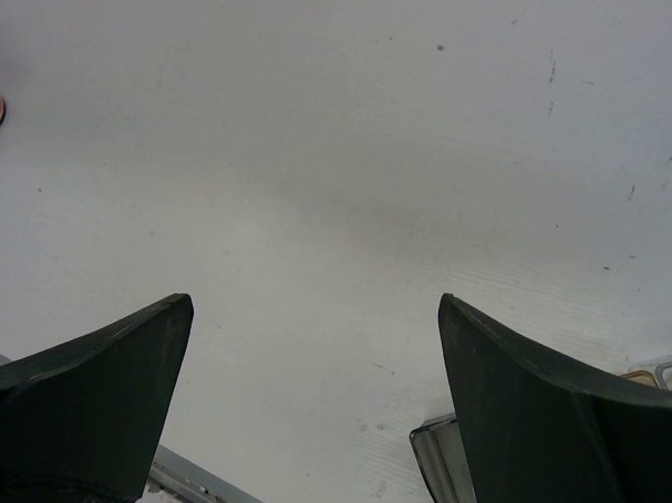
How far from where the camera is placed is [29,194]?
0.572 meters

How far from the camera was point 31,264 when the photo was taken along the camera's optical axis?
54.4cm

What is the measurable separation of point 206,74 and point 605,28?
0.429 metres

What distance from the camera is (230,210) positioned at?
47.7 cm

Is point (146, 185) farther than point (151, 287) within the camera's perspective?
Yes

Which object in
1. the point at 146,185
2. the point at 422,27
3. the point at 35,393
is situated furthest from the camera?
the point at 146,185

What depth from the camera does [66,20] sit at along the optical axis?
2.053 feet

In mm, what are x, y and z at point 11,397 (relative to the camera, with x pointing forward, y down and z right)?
(66, 23, -51)

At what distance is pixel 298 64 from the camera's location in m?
0.493

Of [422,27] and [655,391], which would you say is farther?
[422,27]

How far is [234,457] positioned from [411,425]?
0.176 meters

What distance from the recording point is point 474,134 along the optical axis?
41.8 cm

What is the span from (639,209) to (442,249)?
166 mm

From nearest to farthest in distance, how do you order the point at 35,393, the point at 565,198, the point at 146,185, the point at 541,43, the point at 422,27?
the point at 35,393 → the point at 565,198 → the point at 541,43 → the point at 422,27 → the point at 146,185

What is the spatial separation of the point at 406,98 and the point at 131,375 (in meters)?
0.407

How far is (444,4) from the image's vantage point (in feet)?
1.499

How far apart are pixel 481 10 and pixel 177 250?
0.411 m

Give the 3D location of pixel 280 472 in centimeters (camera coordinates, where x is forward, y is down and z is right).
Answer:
(40.0, 20.7, -5.2)

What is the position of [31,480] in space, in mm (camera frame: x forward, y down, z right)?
(72, 39, -51)

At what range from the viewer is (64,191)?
55.4 cm

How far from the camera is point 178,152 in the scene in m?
0.515

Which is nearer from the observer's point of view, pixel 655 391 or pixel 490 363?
pixel 655 391

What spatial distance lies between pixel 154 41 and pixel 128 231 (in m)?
0.260
